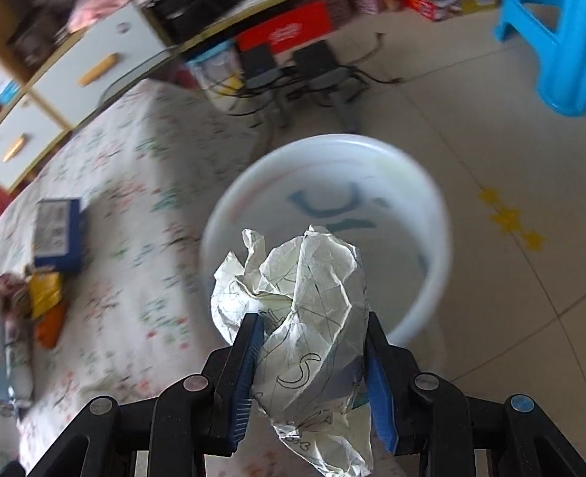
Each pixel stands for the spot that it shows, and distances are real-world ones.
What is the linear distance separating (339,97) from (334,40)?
35.5 centimetres

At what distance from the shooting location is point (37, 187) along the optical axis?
42.0 cm

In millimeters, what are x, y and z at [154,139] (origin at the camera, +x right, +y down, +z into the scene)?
(-160, -113, 337)

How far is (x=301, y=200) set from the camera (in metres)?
0.323

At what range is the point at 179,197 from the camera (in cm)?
29.1

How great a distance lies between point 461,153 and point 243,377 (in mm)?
609

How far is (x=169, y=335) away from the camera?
218 mm

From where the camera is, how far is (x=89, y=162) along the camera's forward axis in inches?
14.71

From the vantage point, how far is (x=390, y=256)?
1.177 feet

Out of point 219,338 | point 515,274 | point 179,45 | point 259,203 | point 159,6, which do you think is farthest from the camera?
point 179,45

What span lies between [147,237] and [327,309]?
0.714 feet

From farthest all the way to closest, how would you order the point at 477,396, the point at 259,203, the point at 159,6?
the point at 159,6 → the point at 477,396 → the point at 259,203

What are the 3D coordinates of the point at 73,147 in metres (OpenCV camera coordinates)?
(-0.355, -0.145, 0.421)

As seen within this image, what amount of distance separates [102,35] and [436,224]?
84.2cm

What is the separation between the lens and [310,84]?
0.605 m

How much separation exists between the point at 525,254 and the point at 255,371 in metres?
0.520

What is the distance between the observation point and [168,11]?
0.623m

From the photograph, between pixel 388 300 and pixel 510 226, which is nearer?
pixel 388 300

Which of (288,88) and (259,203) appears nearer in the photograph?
(259,203)

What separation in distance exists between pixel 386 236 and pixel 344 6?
0.856 meters

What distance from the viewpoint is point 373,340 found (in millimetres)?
96

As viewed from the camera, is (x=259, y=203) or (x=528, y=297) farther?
(x=528, y=297)

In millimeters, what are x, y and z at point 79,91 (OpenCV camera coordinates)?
(-585, -397, 678)
